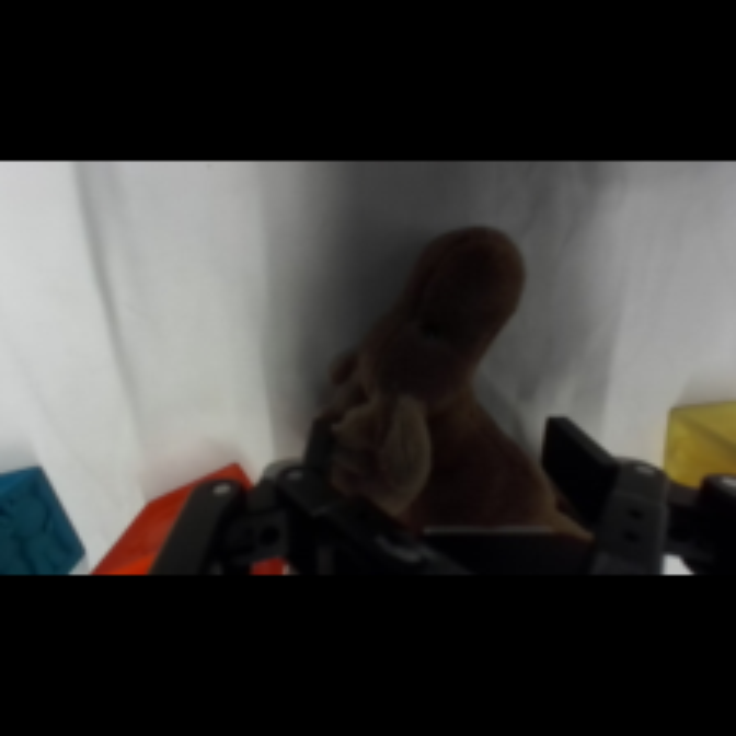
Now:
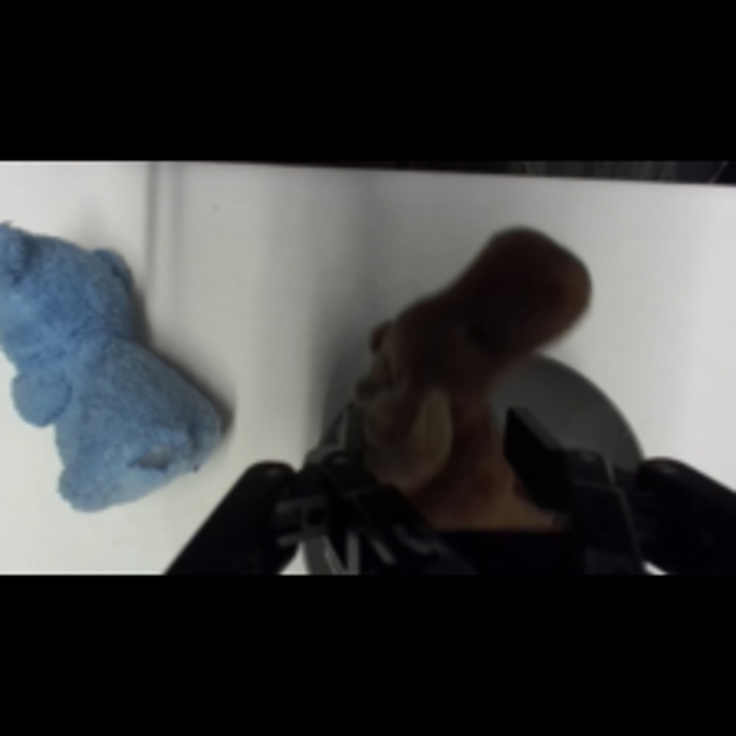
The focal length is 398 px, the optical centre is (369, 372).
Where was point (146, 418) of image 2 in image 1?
out of view
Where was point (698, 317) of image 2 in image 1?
out of view
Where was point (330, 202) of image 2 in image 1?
out of view
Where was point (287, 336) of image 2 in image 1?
out of view
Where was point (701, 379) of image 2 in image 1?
out of view
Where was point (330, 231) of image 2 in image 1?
out of view
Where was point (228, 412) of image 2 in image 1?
out of view
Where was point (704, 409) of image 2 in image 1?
out of view
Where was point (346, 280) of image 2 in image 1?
out of view
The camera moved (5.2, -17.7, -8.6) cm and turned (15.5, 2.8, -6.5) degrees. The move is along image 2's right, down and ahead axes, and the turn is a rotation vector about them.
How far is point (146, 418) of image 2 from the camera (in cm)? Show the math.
In image 1: out of view, so can't triangulate
Depth by eye ≈ 19.5 cm
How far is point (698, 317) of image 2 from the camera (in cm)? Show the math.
In image 1: out of view, so can't triangulate
Depth by eye ≈ 26.2 cm
